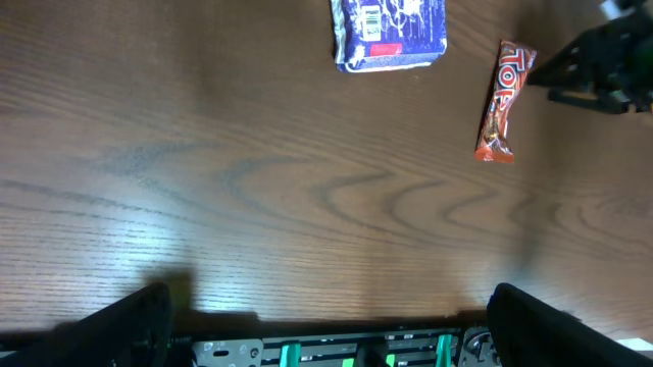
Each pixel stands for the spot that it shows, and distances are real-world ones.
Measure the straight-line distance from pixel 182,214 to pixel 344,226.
187 millimeters

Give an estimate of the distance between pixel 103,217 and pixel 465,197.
452 millimeters

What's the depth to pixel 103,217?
311 millimeters

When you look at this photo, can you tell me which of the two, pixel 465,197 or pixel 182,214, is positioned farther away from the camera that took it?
pixel 465,197

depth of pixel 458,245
495 millimeters

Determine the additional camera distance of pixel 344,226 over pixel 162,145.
92 millimeters

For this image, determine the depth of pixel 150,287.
87 millimeters

